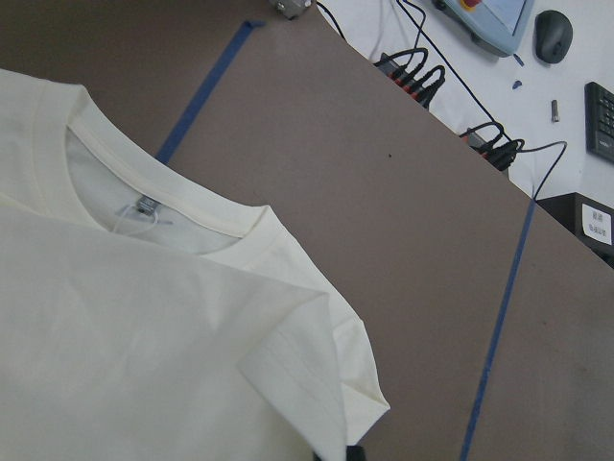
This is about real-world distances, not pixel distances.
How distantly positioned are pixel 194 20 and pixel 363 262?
261 millimetres

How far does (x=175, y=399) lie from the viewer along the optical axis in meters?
0.262

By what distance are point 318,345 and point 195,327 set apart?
0.388 ft

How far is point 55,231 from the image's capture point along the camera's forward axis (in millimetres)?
288

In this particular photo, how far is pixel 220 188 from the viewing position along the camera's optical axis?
36.8 cm

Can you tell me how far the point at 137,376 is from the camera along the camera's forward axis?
0.268 m

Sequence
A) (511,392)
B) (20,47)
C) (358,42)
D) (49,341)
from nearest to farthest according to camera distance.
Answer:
(49,341) < (20,47) < (511,392) < (358,42)

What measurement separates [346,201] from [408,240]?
7.9 cm

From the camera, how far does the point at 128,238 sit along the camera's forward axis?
298 mm

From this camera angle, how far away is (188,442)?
251 millimetres

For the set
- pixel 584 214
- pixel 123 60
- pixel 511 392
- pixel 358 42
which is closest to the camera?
pixel 123 60

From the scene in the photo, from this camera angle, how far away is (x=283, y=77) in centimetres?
41.4

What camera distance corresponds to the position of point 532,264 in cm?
53.0

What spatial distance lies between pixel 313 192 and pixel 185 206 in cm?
11.7

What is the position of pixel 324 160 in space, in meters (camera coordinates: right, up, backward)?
(0.016, 0.068, -0.420)

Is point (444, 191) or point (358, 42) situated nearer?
point (444, 191)

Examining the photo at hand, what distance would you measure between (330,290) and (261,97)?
0.602 feet

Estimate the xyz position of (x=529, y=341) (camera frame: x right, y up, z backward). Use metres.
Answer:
(0.251, -0.123, -0.505)

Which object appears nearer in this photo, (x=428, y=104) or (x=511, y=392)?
(x=511, y=392)

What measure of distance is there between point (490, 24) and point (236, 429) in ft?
2.285

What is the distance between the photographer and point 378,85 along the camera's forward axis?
46.6cm

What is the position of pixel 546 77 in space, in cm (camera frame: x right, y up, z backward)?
(42.0, 27.4, -78.2)

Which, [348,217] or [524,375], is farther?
[524,375]
